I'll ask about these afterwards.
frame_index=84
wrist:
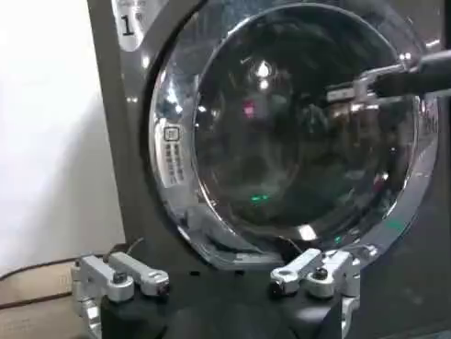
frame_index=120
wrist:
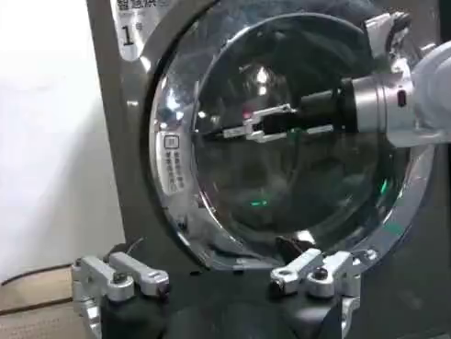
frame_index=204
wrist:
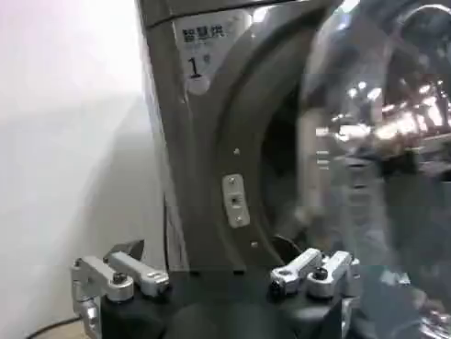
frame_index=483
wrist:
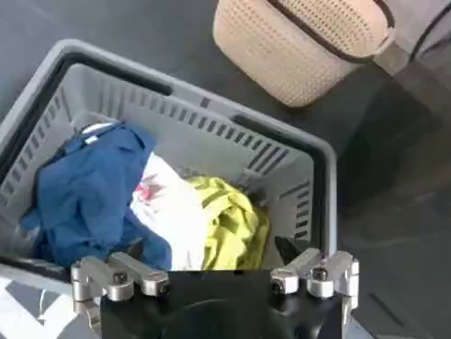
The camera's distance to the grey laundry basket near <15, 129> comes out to 33 cm.
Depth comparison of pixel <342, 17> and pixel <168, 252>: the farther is pixel <342, 17>.
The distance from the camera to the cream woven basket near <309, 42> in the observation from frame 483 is 59 cm.
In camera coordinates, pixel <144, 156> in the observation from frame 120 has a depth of 52 cm.
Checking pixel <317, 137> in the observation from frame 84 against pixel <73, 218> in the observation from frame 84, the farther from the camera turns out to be pixel <73, 218> in the observation from frame 84.
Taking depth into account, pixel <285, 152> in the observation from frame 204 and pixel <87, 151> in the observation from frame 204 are 96 cm apart.
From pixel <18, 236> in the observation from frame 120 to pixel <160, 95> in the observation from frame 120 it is 111 cm.
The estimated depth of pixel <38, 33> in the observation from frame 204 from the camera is 120 cm.
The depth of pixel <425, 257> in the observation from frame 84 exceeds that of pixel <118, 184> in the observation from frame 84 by 14 cm.
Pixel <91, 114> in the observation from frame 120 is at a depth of 127 cm.
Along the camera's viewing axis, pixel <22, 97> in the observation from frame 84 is 119 cm out.
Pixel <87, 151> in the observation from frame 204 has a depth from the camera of 121 cm.
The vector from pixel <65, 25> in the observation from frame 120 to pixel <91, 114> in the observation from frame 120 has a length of 40 cm.
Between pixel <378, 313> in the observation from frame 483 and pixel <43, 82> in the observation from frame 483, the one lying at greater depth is pixel <378, 313> in the observation from frame 483.
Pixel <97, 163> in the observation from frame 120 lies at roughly 127 cm from the camera.
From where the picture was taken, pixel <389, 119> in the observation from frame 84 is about 62 cm away.
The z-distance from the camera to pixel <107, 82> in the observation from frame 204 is 126 cm.
